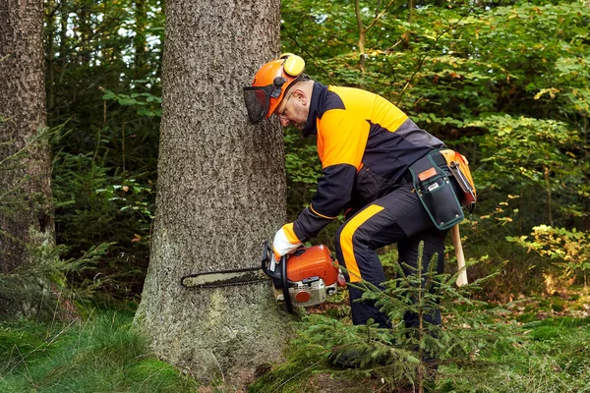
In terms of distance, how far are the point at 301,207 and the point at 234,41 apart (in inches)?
162

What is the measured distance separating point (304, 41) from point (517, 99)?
207 inches

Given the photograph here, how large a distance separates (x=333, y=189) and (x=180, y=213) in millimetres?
1126

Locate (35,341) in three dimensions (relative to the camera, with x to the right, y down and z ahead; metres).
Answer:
(-1.74, 0.98, 4.55)

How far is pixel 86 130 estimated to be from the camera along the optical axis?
7.45 metres

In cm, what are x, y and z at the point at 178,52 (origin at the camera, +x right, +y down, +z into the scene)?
(-74, -92, 432)

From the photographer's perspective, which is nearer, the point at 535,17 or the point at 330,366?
the point at 330,366

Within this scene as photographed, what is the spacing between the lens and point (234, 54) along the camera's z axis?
167 inches

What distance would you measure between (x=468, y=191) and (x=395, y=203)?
42 centimetres

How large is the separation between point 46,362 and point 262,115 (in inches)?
77.1

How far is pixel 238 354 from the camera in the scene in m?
4.24

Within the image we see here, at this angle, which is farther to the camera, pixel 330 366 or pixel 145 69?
pixel 145 69

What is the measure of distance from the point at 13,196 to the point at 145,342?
1.31 m

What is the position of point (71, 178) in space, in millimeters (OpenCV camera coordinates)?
(-2360, -192, 7141)

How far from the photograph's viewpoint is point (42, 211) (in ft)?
18.6

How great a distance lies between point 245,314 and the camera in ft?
14.0

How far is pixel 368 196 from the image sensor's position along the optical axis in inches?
155

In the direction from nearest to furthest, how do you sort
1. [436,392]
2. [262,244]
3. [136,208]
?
[436,392], [262,244], [136,208]

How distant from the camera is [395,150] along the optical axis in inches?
152

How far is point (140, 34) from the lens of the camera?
26.8 ft

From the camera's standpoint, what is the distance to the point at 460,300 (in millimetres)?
3016

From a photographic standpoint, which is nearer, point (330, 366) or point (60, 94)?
point (330, 366)

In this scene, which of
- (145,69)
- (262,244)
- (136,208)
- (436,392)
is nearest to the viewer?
(436,392)
